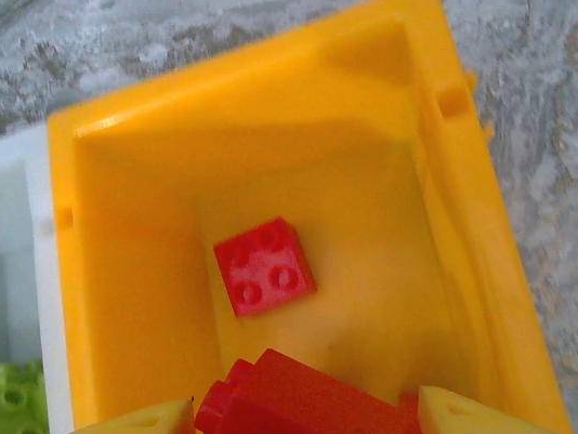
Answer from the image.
**gripper too close to the orange-yellow bin at pixel (118, 214). which way should it move sideways, left or right?**
right

**The orange-yellow bin at pixel (118, 214) is where the small red brick at pixel (264, 265) has to end up. Which way does it move, left or right?**
left

**Can you tell me whether the gripper should move up or down in the image to get closer to the orange-yellow bin at pixel (118, 214)?**
up

